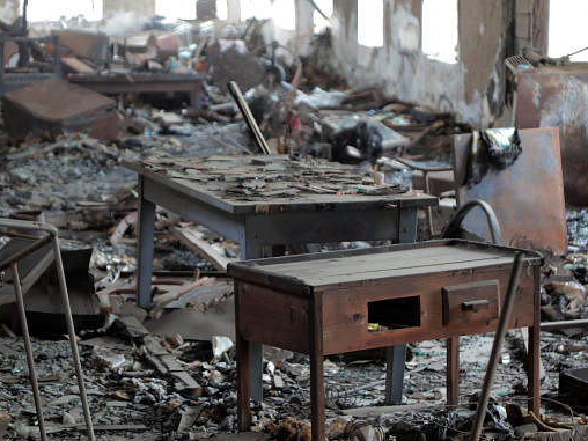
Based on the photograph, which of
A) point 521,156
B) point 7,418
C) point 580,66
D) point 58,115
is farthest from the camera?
point 58,115

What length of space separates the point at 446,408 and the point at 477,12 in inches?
396

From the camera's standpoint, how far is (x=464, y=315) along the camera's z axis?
11.8 ft

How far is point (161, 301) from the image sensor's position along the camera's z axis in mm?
6462

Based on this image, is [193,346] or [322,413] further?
[193,346]

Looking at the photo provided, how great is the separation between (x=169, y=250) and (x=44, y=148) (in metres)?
5.10

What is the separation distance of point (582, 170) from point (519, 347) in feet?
15.5

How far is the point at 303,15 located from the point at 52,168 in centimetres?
1152

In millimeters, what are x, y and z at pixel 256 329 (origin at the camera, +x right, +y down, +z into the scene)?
(-144, 415, 3634)

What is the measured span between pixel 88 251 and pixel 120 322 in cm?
49

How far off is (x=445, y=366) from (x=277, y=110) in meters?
9.48

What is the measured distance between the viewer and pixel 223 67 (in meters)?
19.4

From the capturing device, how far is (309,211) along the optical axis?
181 inches

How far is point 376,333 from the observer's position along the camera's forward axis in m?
3.43

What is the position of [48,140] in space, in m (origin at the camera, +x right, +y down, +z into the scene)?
(-3.41, -1.11, 13.18)

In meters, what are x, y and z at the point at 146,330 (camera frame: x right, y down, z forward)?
(-0.91, 0.68, 5.86)

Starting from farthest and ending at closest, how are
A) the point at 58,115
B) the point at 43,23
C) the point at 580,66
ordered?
the point at 43,23 → the point at 58,115 → the point at 580,66

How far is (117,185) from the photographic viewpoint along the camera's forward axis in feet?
36.6

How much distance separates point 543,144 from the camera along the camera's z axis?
7.69 m

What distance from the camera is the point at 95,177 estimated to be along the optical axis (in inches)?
458

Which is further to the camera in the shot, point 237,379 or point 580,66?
point 580,66

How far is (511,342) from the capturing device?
18.9ft

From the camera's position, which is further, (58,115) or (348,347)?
(58,115)
